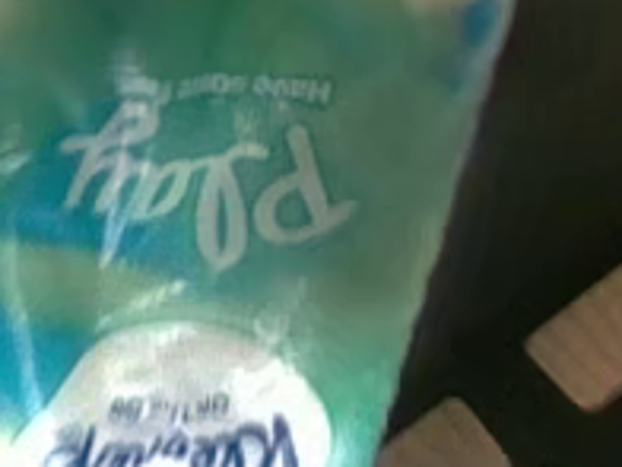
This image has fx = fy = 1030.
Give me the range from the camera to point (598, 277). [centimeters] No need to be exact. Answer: It's 14 centimeters away.
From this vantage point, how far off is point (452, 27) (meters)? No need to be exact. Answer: Roughly 0.10 meters from the viewpoint.
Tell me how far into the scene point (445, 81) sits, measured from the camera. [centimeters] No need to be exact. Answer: I'd say 10 centimeters.
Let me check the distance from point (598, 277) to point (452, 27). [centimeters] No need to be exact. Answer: The distance is about 5 centimeters.
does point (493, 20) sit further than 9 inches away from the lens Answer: No
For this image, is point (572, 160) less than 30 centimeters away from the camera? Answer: Yes
